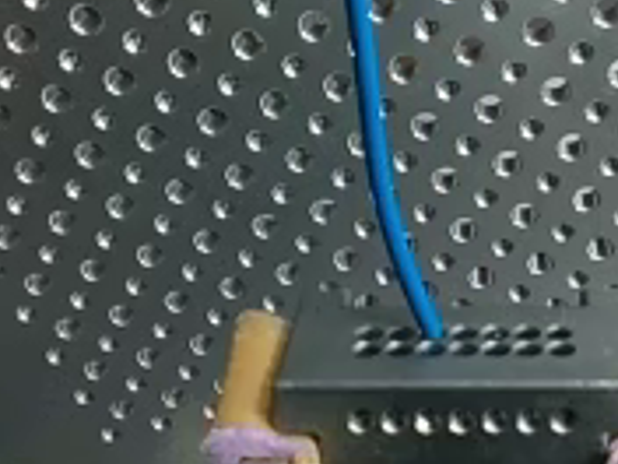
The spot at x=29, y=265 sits thirty-six centimetres from the camera.
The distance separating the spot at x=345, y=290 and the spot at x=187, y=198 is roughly six centimetres.
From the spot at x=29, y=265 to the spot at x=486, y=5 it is seventeen centimetres.
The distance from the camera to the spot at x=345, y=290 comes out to thirty-five centimetres.
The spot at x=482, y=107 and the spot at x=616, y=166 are five centimetres apart.
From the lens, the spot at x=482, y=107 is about thirty-one centimetres away.
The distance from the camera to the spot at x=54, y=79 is thirty-two centimetres.
